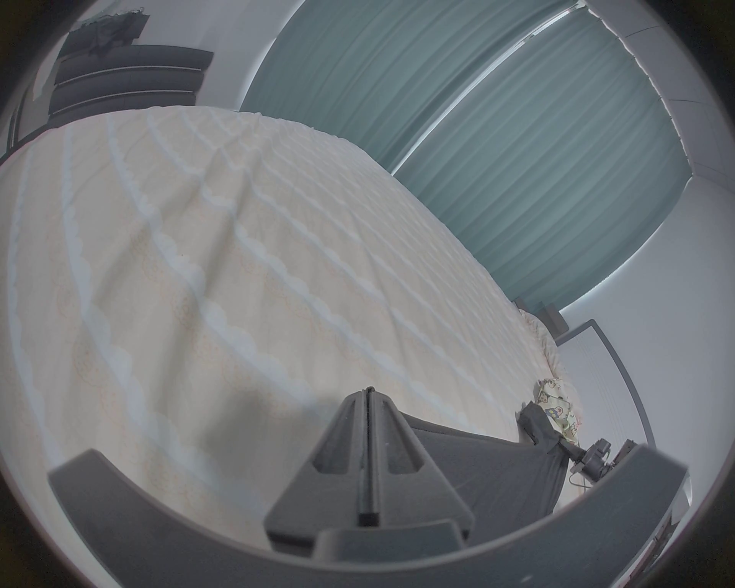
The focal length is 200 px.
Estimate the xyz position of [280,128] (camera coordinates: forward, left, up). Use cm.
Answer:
(43.3, 24.2, 46.8)

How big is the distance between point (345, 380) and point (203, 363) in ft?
0.358

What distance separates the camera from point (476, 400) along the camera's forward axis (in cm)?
26.4

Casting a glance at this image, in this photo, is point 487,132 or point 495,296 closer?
point 495,296

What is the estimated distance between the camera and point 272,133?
1.251 feet

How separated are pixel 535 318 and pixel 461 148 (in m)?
1.276

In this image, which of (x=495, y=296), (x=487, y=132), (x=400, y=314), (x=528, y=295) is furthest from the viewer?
(x=528, y=295)

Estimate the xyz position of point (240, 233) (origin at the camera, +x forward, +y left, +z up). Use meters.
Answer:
(0.175, 0.127, 0.061)

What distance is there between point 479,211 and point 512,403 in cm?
135.8

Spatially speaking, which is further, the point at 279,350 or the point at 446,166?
the point at 446,166

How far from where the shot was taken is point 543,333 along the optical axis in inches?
39.40

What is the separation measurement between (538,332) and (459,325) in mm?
1144

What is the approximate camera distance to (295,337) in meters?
0.156

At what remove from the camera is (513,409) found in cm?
33.2

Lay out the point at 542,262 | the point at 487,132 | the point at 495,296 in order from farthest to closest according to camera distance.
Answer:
1. the point at 542,262
2. the point at 487,132
3. the point at 495,296

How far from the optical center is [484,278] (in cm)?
89.9

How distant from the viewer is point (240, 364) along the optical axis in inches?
4.60

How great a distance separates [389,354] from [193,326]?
0.602ft

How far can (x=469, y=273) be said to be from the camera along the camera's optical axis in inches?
27.75

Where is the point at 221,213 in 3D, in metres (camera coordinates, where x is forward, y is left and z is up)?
(0.170, 0.151, 0.085)

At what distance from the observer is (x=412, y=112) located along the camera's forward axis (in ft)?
3.443

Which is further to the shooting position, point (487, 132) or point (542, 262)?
point (542, 262)

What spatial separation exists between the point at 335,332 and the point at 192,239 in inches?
6.13
